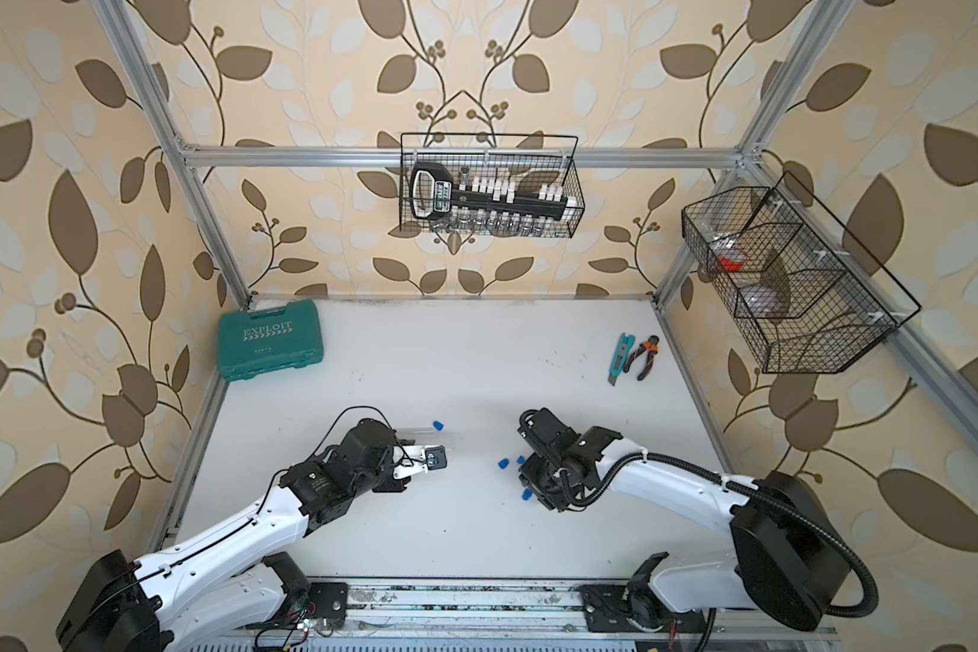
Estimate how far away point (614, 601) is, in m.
0.752
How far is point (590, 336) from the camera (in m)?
1.133
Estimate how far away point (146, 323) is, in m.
0.867
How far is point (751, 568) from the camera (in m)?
0.443
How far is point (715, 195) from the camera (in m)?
0.845
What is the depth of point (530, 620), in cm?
74.5
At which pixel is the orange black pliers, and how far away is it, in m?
(650, 348), 1.105 m
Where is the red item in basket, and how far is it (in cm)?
(732, 260), 82.3 cm
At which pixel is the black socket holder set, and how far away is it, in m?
(433, 194), 0.863 m
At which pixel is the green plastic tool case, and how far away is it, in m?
(257, 341), 1.074 m
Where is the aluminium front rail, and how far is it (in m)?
(387, 608), 0.766 m
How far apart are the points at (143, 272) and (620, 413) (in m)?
1.045
